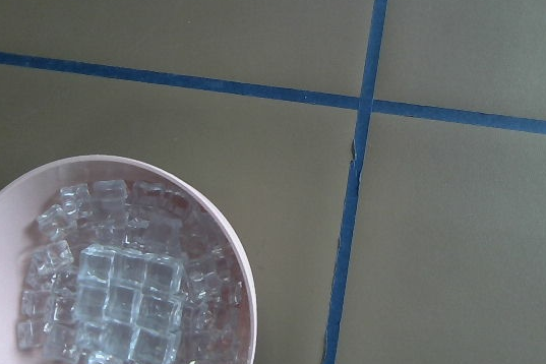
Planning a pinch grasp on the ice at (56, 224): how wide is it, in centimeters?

2.2 cm

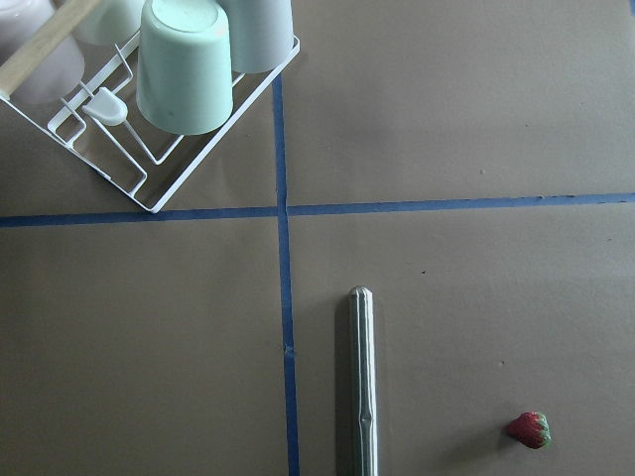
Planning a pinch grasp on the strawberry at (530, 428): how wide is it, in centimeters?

3.4 cm

